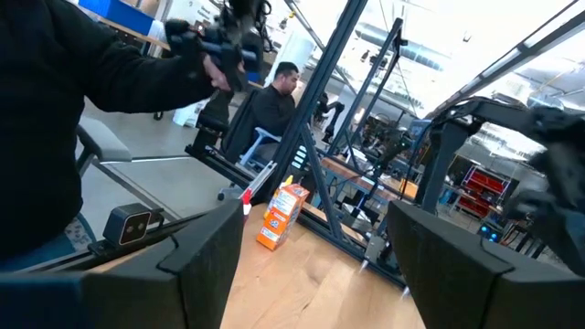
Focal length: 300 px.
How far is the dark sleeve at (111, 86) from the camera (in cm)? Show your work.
Real size ~ 12.8 cm
Endpoints: (101, 109), (130, 46)
Size in pixels = sqrt((130 - 101)**2 + (109 - 46)**2) = 69 px
Depth = focal length * real size / size in pixels = 300 * 12.8 / 69 = 55.7 cm
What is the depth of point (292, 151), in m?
0.78
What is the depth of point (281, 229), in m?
0.56
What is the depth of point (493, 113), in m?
0.58
